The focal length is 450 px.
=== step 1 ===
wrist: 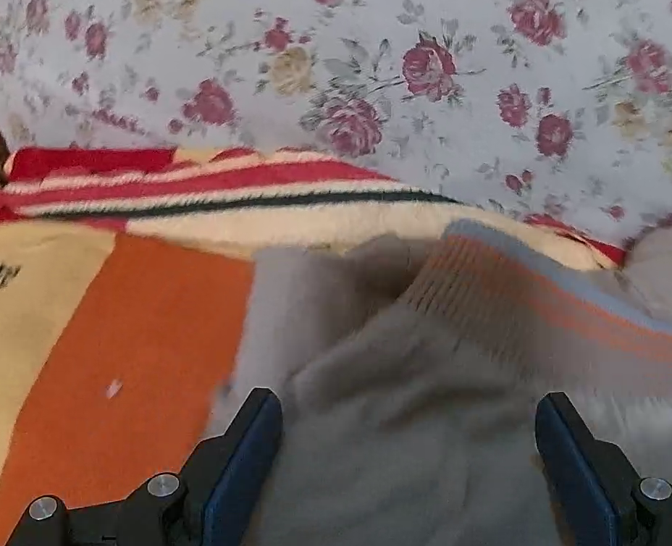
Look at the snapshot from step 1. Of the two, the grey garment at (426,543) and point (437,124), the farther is point (437,124).
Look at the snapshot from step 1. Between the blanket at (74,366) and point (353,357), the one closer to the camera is point (353,357).
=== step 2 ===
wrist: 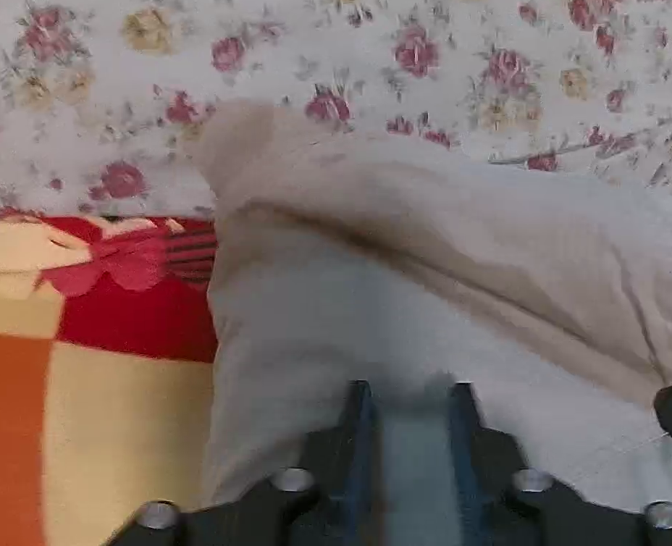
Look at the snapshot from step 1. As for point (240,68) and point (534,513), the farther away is point (240,68).
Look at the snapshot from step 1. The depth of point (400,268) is 17 centimeters.
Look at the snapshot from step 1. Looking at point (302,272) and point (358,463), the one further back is point (302,272).
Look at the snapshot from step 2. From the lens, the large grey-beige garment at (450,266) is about 14 centimeters away.
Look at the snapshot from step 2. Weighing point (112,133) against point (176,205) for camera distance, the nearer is point (112,133).
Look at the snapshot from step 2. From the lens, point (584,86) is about 25 centimeters away.
